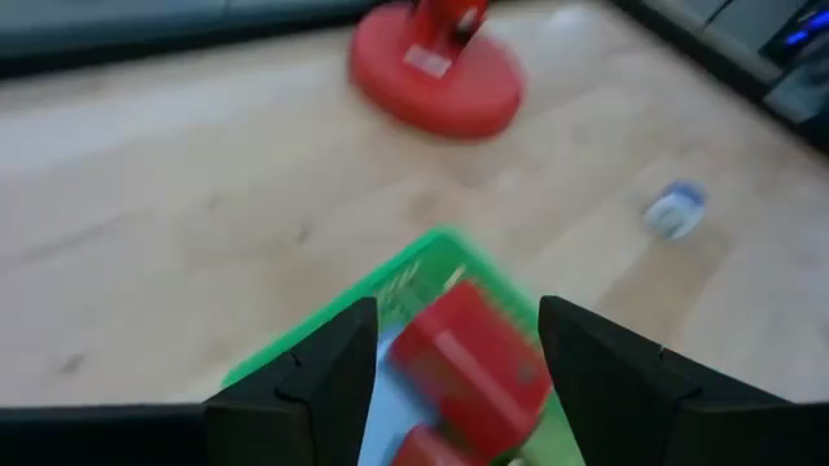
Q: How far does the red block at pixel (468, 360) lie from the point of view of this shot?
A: 15 centimetres.
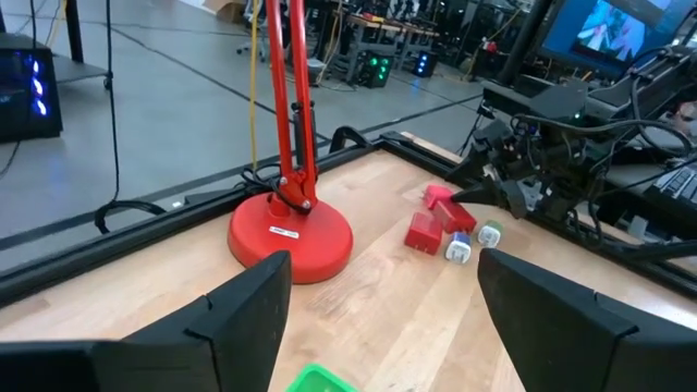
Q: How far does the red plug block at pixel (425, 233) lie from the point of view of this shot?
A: 47 centimetres.
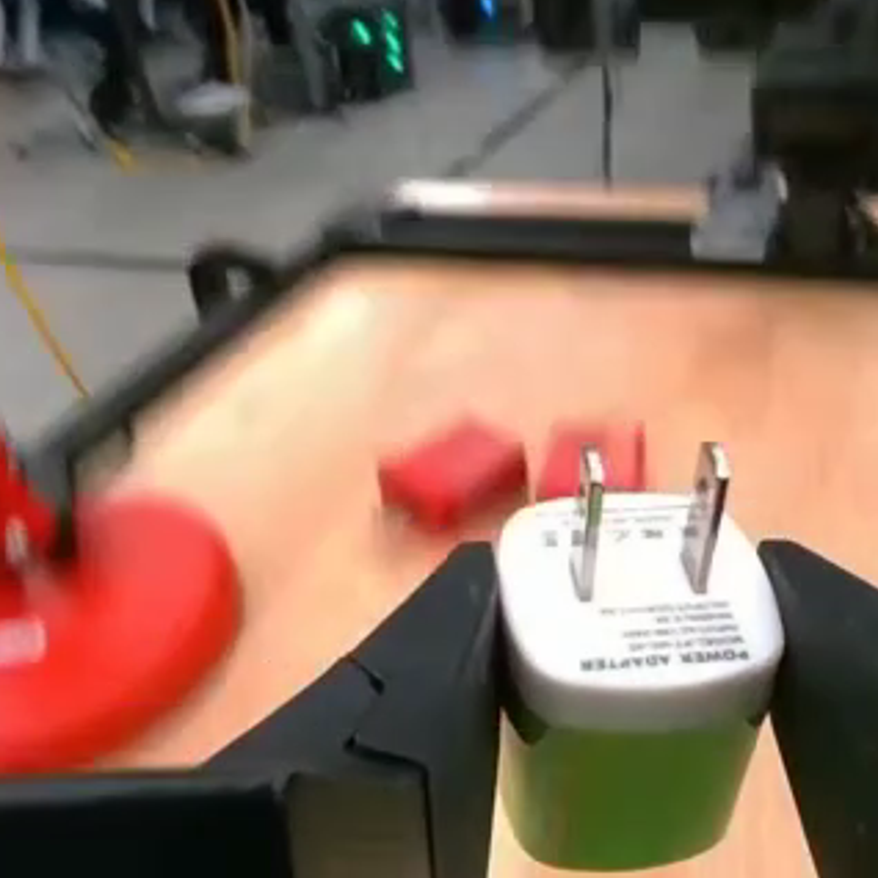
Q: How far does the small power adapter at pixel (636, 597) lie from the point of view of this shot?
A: 9 centimetres.
